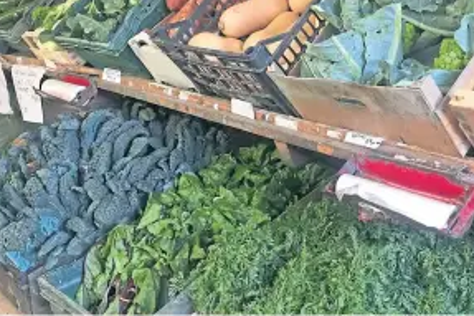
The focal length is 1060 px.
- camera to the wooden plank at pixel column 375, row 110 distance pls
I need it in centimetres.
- Close to 166.5 cm.
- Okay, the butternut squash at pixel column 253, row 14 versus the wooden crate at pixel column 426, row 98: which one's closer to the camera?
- Pretty sure it's the wooden crate.
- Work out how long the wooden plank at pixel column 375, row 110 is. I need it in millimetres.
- Around 312 mm long.
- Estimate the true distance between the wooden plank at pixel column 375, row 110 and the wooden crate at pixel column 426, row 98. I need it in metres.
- About 0.131 m, straight-line.
